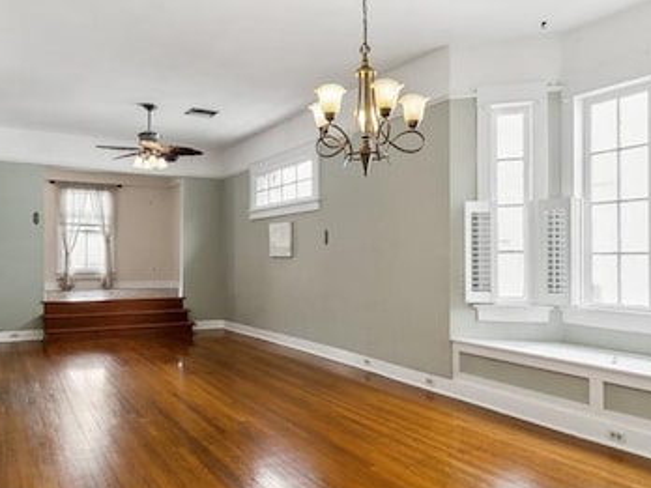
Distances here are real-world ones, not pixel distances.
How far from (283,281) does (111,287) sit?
5.73 m

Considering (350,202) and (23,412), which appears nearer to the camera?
(23,412)

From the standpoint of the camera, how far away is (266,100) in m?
6.53

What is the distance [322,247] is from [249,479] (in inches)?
154

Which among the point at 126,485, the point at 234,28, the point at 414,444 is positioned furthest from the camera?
the point at 234,28

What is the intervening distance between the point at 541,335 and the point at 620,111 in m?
1.87

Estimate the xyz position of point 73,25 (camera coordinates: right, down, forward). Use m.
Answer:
(-2.00, -1.73, 4.33)

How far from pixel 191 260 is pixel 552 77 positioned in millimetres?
6300

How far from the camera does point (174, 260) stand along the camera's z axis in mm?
12494

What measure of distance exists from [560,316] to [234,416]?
9.13ft

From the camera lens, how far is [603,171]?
447 cm

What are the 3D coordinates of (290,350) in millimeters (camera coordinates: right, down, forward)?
(-462, 1384, 7201)

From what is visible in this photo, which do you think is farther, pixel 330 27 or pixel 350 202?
pixel 350 202

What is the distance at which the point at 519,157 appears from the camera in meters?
4.82

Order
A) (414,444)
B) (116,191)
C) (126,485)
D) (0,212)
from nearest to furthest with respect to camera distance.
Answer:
(126,485)
(414,444)
(0,212)
(116,191)

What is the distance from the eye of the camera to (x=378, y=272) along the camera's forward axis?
19.0 ft

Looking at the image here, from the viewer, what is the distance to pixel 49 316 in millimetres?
7955

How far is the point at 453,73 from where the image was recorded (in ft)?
16.1

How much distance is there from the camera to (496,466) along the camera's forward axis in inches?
130

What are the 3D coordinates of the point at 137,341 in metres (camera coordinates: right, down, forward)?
(-2.72, 1.40, 7.90)

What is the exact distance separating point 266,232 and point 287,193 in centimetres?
75

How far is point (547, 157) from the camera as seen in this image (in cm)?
470

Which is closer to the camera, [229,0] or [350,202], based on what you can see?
[229,0]
